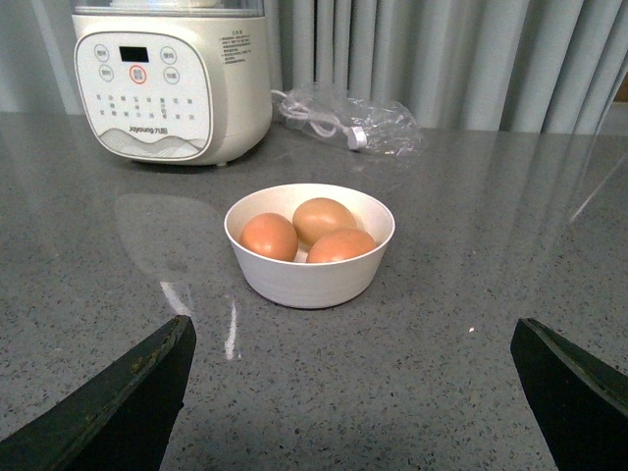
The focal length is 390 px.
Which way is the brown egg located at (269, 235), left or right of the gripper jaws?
Left
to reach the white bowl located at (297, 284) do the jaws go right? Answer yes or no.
No
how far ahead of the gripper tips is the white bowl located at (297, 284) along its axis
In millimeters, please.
119 millimeters
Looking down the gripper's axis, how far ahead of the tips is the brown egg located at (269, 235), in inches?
6.3 inches
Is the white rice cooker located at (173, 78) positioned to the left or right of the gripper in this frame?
Left
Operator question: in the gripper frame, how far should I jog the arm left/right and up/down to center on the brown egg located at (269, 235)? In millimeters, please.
40 millimeters left and 62 millimeters down
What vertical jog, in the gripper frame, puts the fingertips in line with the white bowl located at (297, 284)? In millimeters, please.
74 millimeters down
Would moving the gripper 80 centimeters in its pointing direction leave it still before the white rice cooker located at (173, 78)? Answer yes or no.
No
